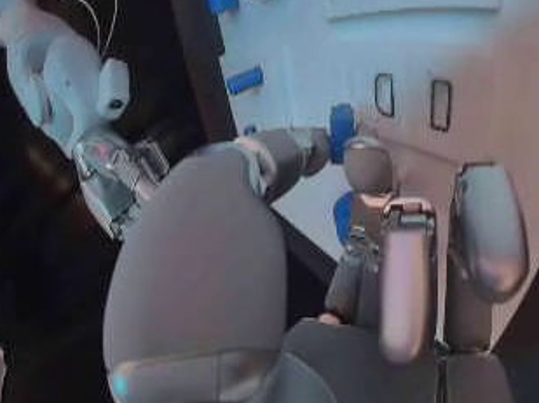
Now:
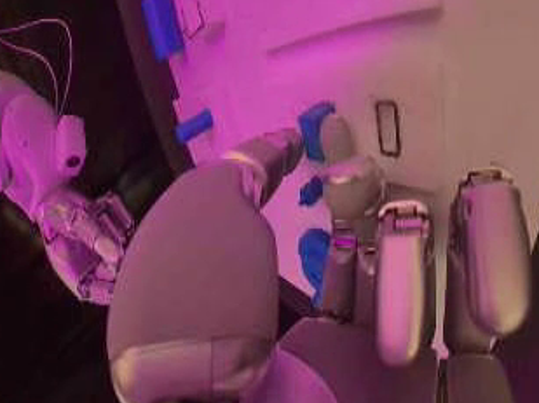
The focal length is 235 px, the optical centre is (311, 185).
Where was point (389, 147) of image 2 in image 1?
[439, 122]
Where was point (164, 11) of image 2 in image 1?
out of view
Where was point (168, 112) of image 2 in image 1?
[212, 66]
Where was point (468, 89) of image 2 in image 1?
[513, 84]
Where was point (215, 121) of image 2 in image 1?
[265, 79]
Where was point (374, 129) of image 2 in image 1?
[428, 104]
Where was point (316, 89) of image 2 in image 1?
[375, 61]
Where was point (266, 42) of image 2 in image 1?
[332, 10]
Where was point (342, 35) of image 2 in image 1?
[408, 16]
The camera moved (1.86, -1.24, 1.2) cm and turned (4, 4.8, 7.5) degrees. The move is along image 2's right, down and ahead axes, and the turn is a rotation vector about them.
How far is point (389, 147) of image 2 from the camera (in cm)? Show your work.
Same point in image 1: (439, 122)
Lens distortion: too large to triangulate
Estimated depth ≈ 11.5 cm
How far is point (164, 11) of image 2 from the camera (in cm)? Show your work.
Same point in image 1: out of view, so can't triangulate
Estimated depth ≈ 18.7 cm
